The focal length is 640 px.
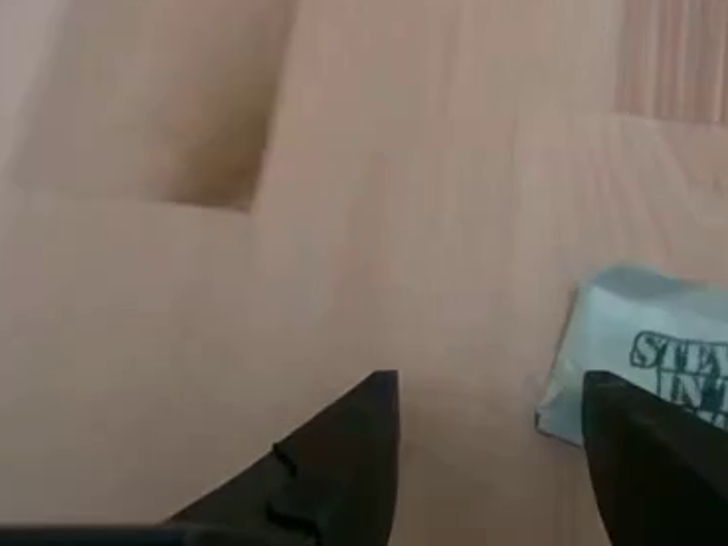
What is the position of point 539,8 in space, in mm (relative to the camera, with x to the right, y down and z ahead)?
(38, -57, 136)

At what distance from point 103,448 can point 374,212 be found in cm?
6.4

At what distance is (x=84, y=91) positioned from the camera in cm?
13.5

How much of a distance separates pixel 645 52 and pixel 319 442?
109 mm

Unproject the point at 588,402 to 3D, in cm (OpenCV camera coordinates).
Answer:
(3.6, 2.1, 9.9)

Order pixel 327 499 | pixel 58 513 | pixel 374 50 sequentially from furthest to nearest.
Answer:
pixel 374 50, pixel 58 513, pixel 327 499

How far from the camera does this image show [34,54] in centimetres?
13.8

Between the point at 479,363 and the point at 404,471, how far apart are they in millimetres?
23

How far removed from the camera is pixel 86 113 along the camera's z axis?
0.134m

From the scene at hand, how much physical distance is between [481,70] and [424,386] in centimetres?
6.7

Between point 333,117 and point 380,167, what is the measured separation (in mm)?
15

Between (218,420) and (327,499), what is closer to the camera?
(327,499)

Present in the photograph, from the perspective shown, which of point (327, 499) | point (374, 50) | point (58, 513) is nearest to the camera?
point (327, 499)

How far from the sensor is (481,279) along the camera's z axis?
0.119 meters

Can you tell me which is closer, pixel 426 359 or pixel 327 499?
pixel 327 499

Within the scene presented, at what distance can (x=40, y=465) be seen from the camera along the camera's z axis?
115 mm

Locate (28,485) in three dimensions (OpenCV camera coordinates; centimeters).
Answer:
(-5.7, 3.6, 11.4)

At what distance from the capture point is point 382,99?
0.131 m

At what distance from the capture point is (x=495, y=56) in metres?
0.133

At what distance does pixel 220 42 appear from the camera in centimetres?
13.7

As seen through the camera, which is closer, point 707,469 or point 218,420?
point 707,469

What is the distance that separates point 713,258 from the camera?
11.8 cm

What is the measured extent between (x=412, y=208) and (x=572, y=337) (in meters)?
0.039
